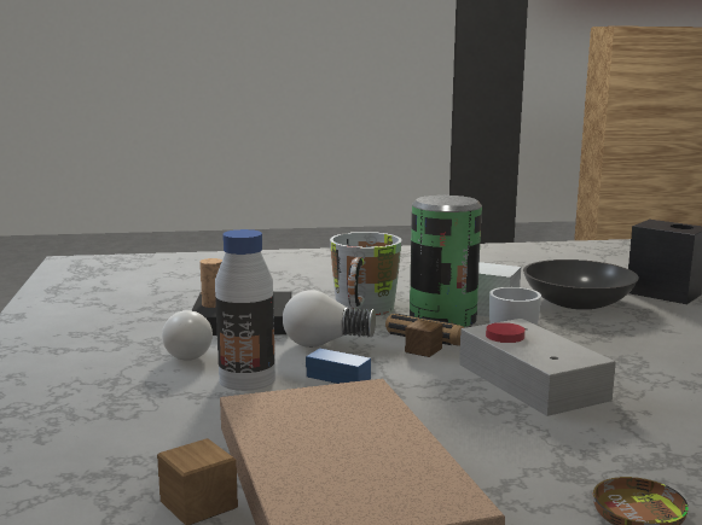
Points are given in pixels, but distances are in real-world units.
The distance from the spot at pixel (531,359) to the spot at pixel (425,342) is 12 cm.
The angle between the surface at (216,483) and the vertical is 0°.
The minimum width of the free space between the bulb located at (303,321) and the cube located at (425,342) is 3 cm.
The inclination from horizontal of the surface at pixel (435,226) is 90°.
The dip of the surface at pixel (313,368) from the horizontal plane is 90°.
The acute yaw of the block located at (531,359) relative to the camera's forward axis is 26°.
